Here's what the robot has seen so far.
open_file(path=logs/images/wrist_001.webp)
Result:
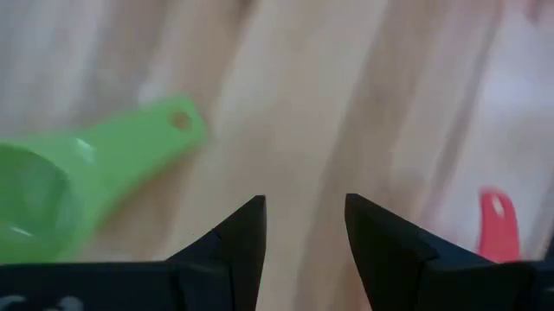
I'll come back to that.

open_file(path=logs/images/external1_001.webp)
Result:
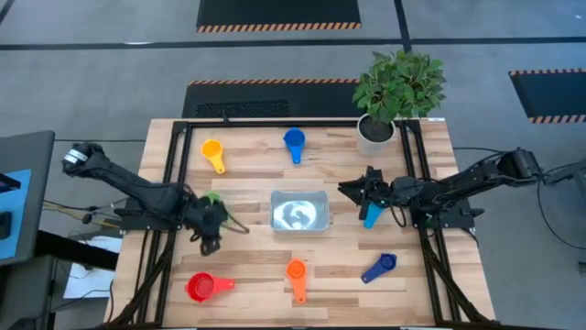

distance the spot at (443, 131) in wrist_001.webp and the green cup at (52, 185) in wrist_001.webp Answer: 27.8 centimeters
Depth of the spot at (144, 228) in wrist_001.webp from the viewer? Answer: 18.2 centimeters
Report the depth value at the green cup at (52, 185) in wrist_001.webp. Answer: 15.9 centimeters
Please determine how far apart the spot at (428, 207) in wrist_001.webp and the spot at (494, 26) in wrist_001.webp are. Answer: 16.3 centimeters
